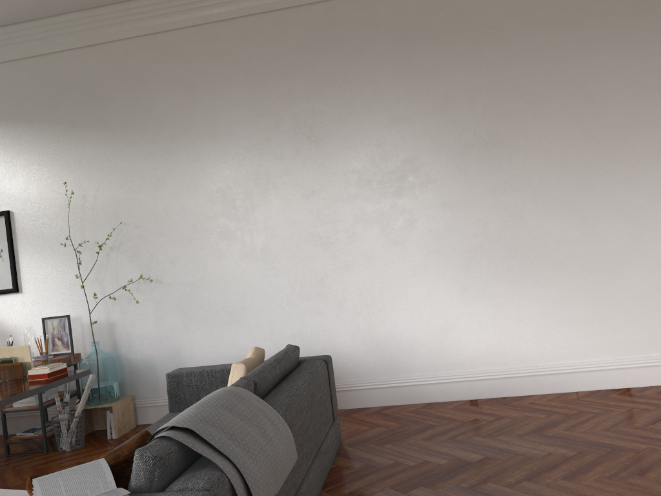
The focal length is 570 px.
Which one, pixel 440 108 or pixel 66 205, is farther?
pixel 66 205

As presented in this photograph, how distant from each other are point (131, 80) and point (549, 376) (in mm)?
4659

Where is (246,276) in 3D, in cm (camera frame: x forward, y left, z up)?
(529, 78, -14)

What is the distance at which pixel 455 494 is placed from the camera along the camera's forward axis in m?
3.09

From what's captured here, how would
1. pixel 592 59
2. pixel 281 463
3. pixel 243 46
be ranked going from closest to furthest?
pixel 281 463 < pixel 592 59 < pixel 243 46

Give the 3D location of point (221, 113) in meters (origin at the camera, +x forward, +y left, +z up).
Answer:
(5.30, 1.01, 1.36)

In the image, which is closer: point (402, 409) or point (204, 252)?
point (402, 409)

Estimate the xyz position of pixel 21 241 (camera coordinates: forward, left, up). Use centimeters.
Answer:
(565, 305, 19)

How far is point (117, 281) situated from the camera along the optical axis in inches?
216

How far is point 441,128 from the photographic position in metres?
4.99

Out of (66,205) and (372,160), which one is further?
(66,205)

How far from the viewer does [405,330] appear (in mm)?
5068

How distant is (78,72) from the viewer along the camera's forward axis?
552 centimetres

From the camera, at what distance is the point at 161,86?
17.7ft

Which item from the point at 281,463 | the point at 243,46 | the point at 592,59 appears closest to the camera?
the point at 281,463

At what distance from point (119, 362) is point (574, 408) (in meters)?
4.06

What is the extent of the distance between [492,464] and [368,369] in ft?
5.93

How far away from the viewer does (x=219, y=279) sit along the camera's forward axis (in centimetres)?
533

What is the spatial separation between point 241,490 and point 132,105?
4389 mm

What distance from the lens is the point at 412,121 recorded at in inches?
198

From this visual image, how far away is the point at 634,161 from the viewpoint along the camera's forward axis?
475 centimetres

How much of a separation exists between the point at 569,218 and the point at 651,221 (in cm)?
65

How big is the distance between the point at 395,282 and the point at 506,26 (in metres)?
2.39
